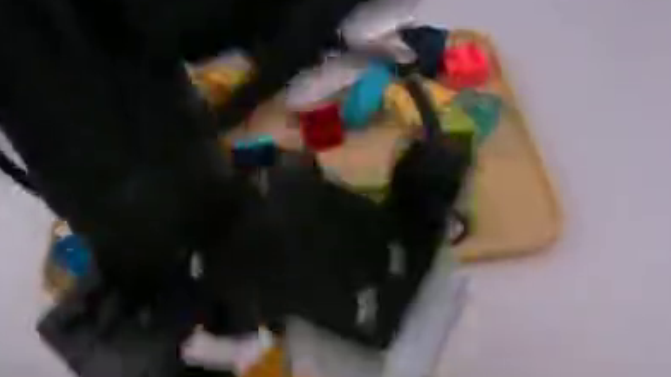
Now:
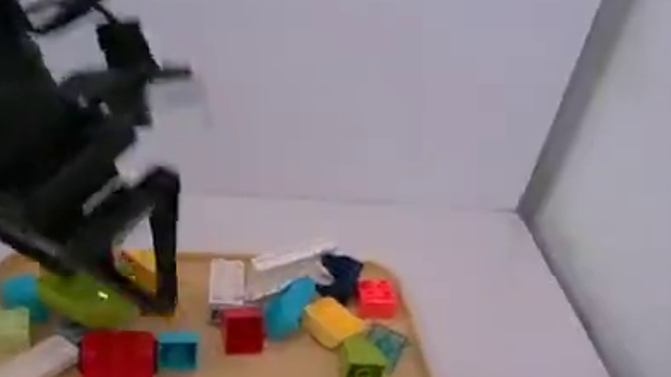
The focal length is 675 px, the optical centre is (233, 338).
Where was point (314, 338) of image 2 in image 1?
[397, 119]
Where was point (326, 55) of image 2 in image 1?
out of view
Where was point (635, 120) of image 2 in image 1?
out of view
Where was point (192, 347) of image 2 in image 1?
[268, 150]
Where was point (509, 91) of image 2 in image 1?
out of view
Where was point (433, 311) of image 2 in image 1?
[535, 67]
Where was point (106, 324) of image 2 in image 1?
hidden
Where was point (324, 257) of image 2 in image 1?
[402, 33]
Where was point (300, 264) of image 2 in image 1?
[374, 45]
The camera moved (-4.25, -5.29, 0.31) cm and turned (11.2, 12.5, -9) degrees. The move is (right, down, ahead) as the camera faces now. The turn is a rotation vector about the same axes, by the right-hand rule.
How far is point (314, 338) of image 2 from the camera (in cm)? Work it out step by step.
Same point in image 1: (397, 119)
Lens distortion: small
With the camera's turn undone = (397, 119) rotated by (-11.2, -12.5, 9) degrees = (263, 277)
Disparity in y = 277 - 338 = -61 px
Pixels from centre = 277 - 338 = -61 px
Depth = (focal length × move down - pixels from centre × move ahead) / disparity = (675 × (-5.29) - (-61) × 0.31) / (-61) = (-3570.75 - (-18.91)) / (-61) = -3551.84 / (-61) = 58.2 cm
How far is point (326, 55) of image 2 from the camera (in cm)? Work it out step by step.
Same point in image 1: out of view, so can't triangulate
Depth ≈ 66.5 cm
